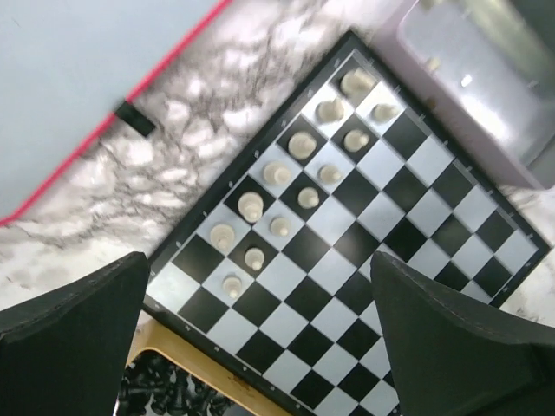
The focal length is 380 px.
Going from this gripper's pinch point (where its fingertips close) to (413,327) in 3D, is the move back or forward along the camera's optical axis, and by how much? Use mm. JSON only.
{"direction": "back", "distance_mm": 45}

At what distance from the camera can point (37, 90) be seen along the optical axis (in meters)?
0.224

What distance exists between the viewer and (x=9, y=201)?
260 millimetres

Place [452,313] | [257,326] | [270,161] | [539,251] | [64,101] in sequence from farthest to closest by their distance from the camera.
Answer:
[539,251]
[257,326]
[270,161]
[64,101]
[452,313]

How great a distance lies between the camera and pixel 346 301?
0.332 meters

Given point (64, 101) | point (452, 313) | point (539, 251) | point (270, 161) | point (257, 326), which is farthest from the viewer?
point (539, 251)

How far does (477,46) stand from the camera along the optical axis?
0.329m

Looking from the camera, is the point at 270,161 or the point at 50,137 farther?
the point at 270,161

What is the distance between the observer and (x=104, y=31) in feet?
0.743

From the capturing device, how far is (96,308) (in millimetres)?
105

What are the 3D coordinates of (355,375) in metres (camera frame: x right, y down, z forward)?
(0.072, 0.156, 0.347)

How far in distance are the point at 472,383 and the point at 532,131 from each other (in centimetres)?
35.6

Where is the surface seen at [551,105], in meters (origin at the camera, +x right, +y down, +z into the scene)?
(0.255, -0.096, 0.349)

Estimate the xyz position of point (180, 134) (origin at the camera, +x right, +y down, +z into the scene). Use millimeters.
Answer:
(-78, -59, 302)

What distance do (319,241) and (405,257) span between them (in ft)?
0.268

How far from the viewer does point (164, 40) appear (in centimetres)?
25.4

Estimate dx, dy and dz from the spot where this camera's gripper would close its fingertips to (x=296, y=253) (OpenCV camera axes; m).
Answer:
(0.023, 0.018, 0.168)

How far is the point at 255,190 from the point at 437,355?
0.739ft

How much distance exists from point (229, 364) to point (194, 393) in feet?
0.146

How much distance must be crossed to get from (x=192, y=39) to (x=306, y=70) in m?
0.093

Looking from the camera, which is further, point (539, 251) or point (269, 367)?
point (539, 251)

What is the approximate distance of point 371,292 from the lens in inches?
13.17

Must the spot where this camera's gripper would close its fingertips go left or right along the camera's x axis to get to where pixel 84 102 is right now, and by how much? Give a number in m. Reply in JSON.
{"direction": "left", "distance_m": 0.120}

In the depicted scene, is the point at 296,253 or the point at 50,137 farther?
the point at 296,253

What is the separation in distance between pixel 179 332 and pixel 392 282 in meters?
0.238

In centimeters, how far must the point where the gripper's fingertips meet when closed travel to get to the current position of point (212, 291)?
17.5

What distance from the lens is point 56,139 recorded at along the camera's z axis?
25.2 cm
